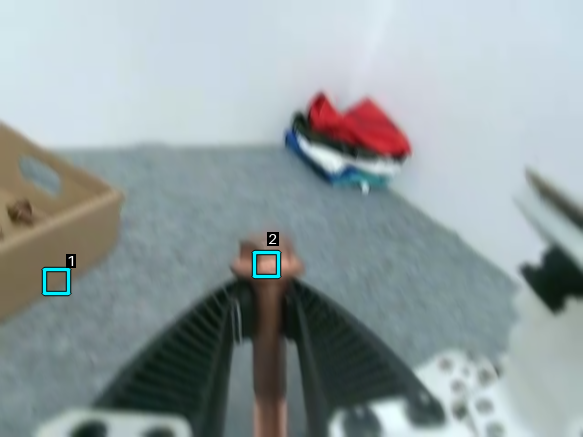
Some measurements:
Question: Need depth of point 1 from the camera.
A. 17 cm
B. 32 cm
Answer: B.

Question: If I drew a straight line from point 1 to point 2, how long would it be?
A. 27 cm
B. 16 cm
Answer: A.

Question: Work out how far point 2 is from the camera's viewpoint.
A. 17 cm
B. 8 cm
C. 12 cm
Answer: C.

